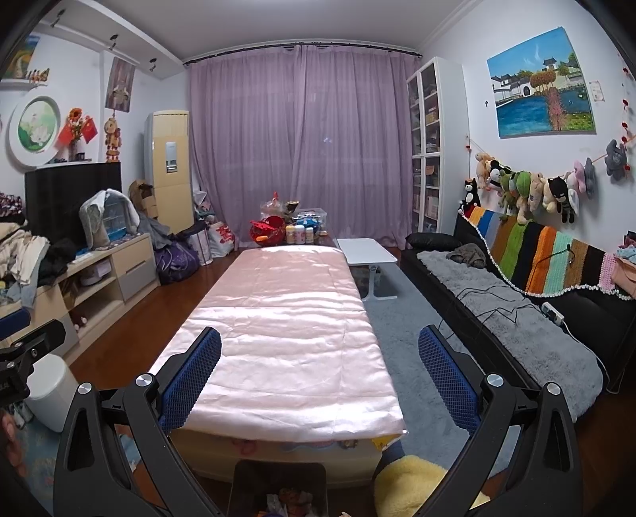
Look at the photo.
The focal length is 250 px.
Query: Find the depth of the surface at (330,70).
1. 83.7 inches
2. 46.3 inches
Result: 1.
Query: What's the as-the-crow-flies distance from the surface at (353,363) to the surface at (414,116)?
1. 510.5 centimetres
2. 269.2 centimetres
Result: 2.
